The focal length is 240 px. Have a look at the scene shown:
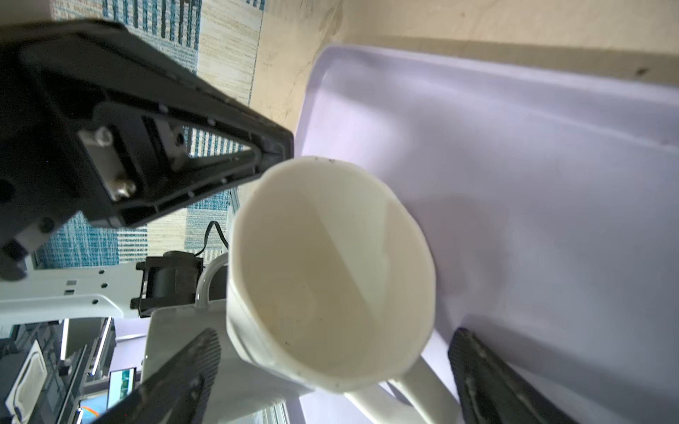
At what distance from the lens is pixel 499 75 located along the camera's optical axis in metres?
0.087

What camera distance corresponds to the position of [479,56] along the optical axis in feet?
0.317

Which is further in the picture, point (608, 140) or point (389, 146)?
point (389, 146)

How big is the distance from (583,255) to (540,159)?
29 mm

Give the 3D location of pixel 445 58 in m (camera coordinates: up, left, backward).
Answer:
(0.062, -0.048, -0.104)

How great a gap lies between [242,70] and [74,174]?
544mm

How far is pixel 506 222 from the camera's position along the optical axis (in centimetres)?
8.5

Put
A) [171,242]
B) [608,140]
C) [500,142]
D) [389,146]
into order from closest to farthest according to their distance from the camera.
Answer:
[608,140] < [500,142] < [389,146] < [171,242]

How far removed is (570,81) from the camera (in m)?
0.071

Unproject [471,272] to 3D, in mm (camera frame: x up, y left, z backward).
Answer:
(-23, -54, -95)

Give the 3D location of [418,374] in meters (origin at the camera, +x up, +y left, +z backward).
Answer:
(-0.062, -0.034, -0.096)

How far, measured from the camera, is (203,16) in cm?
47.5

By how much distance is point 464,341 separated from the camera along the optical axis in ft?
0.277

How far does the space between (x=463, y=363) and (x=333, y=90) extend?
0.188 meters

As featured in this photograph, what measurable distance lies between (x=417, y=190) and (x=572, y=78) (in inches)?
2.47

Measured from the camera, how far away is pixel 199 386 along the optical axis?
0.083 m

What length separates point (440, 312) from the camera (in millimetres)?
106

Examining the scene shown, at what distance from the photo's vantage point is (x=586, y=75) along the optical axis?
69mm

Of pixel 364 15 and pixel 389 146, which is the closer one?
pixel 389 146

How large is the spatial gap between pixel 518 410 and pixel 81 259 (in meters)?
0.863

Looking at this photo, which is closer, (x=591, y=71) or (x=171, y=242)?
(x=591, y=71)

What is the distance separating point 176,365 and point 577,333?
118mm

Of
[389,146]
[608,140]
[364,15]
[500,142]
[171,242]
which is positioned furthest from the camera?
[171,242]
